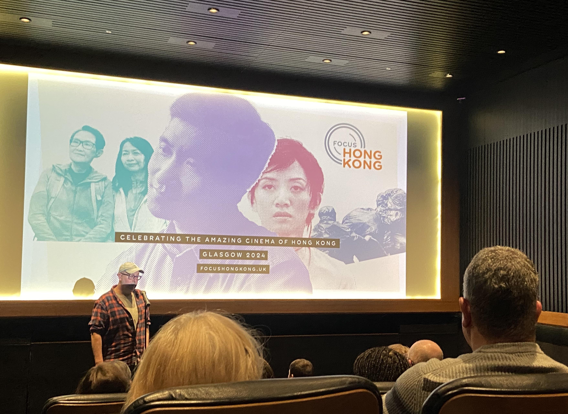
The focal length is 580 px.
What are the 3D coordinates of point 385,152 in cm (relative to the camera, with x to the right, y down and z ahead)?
(128, -69, 728)

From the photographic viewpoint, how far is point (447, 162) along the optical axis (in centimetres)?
752

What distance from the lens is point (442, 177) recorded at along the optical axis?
748cm

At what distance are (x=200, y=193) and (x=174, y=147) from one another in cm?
58

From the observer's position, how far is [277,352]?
6645 millimetres

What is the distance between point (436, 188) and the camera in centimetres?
750

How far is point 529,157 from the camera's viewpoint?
6457 millimetres

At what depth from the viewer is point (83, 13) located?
17.0 feet

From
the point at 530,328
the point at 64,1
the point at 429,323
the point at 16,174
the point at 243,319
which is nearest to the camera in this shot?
the point at 530,328

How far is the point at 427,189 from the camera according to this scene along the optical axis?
746 centimetres

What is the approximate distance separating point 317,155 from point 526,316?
552 cm

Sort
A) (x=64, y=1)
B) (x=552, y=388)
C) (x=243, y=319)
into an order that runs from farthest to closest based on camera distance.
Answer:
(x=64, y=1) > (x=243, y=319) > (x=552, y=388)

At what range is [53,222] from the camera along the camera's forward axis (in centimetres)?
597

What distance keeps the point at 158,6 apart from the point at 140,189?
2.07 metres

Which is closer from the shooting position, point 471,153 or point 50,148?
point 50,148

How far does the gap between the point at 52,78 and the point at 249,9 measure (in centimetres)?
238

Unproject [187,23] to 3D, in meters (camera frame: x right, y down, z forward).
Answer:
(-0.90, -1.71, 5.40)

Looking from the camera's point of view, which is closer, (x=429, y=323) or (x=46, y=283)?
(x=46, y=283)

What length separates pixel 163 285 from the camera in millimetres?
6293

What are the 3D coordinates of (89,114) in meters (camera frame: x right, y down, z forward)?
(-2.07, -0.99, 6.16)

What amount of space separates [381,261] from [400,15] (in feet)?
10.2

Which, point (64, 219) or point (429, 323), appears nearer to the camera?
point (64, 219)

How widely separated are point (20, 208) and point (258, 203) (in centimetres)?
252
